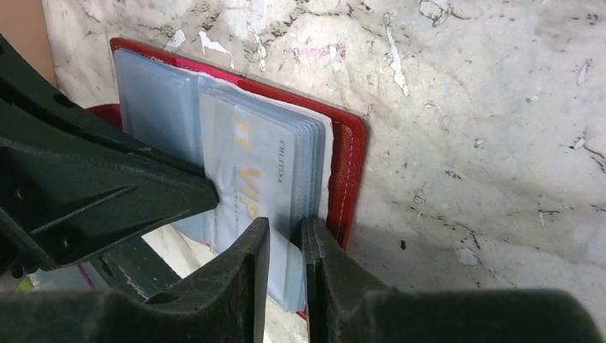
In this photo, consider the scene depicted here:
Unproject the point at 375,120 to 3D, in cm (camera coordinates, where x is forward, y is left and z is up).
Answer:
(12.0, -2.3, 1.6)

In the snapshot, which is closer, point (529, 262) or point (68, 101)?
point (529, 262)

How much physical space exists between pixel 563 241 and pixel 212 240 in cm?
15.3

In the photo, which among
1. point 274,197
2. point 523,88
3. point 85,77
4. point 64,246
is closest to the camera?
point 523,88

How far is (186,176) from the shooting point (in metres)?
0.171

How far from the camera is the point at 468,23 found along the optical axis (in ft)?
0.307

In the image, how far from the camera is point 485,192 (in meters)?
0.105

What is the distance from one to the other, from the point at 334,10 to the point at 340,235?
0.261ft

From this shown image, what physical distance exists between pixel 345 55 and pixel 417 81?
0.026 m

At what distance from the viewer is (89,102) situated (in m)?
0.268

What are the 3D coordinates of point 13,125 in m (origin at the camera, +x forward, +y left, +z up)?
(0.143, 0.112, 0.018)

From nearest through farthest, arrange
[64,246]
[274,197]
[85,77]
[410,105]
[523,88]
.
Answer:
[523,88] → [410,105] → [274,197] → [64,246] → [85,77]

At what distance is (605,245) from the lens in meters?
0.089

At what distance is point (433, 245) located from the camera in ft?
0.397

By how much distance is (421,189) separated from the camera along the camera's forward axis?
0.117m

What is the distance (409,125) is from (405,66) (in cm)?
1.7

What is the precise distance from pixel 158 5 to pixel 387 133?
0.128 meters

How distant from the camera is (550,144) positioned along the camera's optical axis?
9.0 centimetres

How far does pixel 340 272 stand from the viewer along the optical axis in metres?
0.088

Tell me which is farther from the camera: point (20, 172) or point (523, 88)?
point (20, 172)

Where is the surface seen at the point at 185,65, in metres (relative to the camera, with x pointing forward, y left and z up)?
(0.173, 0.054, 0.049)

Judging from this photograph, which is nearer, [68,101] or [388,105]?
[388,105]
